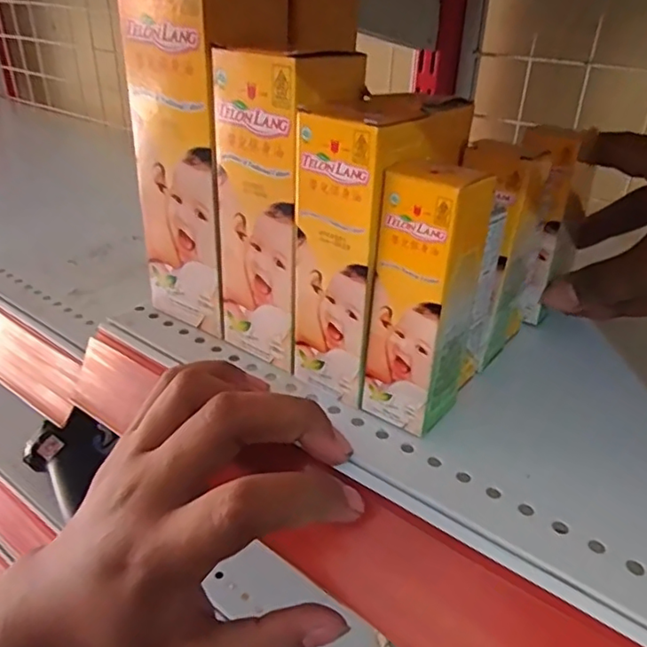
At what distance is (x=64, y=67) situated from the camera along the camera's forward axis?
95.8 cm

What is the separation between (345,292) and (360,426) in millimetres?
58

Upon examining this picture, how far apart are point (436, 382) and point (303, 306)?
0.067 metres

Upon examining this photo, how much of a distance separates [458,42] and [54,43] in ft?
2.367

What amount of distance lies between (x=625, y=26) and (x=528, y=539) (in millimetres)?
393

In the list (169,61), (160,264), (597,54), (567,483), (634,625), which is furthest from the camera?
(597,54)

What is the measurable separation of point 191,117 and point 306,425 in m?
0.144

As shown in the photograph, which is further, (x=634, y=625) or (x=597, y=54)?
(x=597, y=54)

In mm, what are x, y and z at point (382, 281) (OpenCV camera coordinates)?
(23, -16, 225)

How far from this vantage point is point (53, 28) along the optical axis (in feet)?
2.974

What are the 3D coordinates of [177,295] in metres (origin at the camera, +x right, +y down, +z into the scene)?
(-0.077, -0.015, 0.310)

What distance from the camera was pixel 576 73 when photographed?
0.448 m

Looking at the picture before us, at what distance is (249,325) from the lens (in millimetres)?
285

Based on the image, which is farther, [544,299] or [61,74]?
[61,74]

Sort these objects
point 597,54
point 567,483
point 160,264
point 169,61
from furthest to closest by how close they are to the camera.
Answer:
point 597,54
point 160,264
point 169,61
point 567,483

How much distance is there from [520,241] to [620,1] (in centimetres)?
27.2

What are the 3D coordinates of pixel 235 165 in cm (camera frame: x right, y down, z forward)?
(-3.8, -6.8, 25.1)

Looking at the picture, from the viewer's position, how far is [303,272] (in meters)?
0.248

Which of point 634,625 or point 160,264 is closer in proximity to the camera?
point 634,625

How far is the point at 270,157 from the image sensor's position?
0.239 m

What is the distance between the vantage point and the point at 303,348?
0.267 metres

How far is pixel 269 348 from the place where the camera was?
282 millimetres

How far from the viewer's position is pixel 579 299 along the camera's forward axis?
302 millimetres
